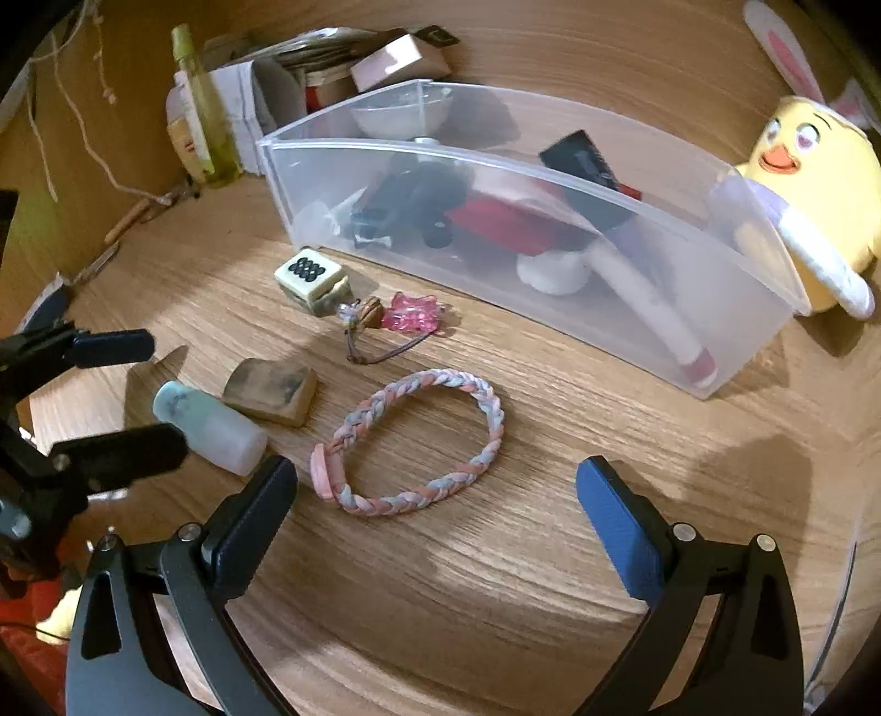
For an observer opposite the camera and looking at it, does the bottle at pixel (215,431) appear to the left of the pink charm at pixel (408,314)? No
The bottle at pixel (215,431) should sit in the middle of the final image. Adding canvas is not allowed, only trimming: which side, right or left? Right
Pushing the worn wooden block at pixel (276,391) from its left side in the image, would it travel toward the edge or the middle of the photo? The middle
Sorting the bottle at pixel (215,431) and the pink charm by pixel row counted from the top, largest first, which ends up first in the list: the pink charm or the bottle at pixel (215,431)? The bottle
